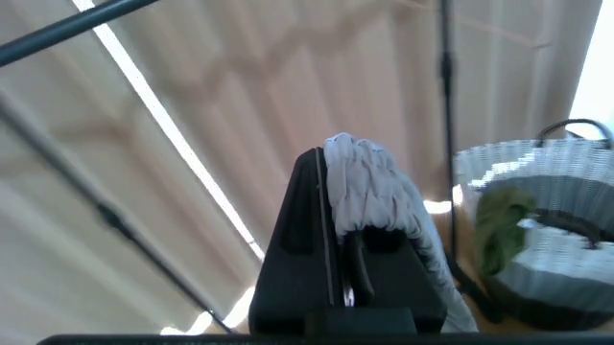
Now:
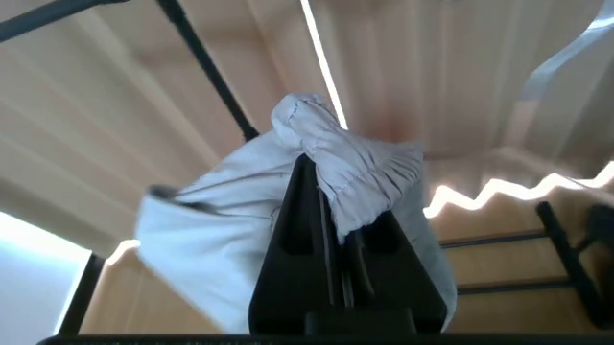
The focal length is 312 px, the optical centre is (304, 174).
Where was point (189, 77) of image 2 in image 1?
[56, 177]
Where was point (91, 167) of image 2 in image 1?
out of view
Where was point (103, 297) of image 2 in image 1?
out of view
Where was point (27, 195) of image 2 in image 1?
out of view
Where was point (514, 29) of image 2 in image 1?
[327, 95]
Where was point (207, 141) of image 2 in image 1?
[88, 240]
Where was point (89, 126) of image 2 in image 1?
out of view
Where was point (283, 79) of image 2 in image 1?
[152, 164]
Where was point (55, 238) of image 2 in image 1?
out of view
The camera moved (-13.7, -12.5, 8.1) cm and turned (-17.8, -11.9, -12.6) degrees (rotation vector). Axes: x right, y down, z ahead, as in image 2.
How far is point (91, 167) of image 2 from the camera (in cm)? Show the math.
In image 1: out of view, so can't triangulate
Estimated depth ≈ 101.0 cm
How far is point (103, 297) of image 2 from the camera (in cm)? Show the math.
In image 1: out of view, so can't triangulate
Estimated depth ≈ 151.4 cm
